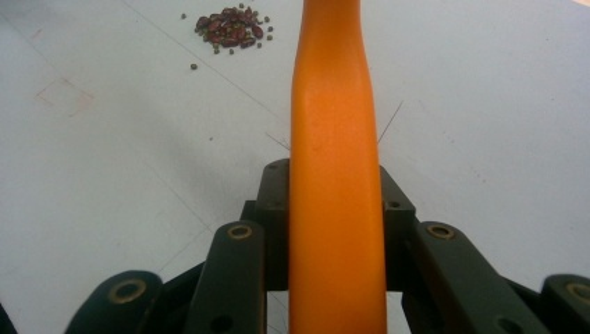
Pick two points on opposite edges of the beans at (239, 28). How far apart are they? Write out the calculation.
True size: about 5.6 cm
Edges: (201, 36), (261, 24)
Apparent size = sqrt((261 - 201)^2 + (36 - 24)^2) = 61 px
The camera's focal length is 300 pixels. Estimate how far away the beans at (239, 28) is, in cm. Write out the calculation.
Depth = focal length * true size / apparent size = 300 * 5.6 / 61 = 27.5 cm
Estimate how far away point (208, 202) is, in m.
0.199
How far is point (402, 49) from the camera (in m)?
0.269
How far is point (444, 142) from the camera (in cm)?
22.2
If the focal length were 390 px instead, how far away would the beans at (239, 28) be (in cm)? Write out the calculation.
Depth = focal length * true size / apparent size = 390 * 5.6 / 61 = 35.8 cm
